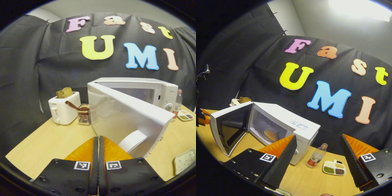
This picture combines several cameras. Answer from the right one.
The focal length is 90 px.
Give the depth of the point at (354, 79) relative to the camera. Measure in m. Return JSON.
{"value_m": 0.684}
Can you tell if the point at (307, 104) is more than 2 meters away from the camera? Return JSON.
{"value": false}
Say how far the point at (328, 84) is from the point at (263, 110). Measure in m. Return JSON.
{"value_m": 0.625}
